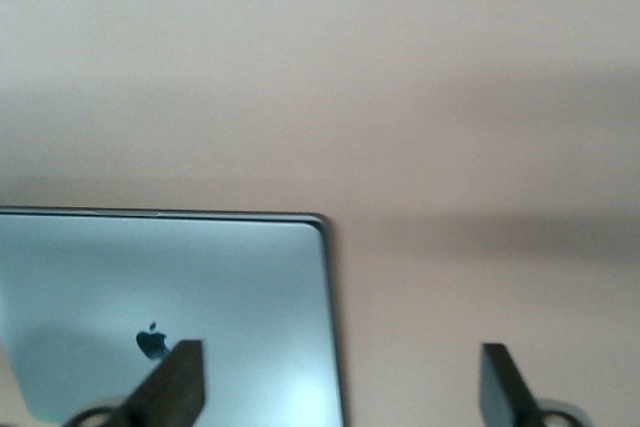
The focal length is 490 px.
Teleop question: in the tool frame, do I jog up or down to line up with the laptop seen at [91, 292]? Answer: down
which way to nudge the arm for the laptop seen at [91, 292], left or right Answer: left
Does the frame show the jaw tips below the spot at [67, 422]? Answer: no
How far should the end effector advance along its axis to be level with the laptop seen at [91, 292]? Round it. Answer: 0.22 meters
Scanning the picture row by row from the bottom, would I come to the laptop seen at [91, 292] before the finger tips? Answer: no
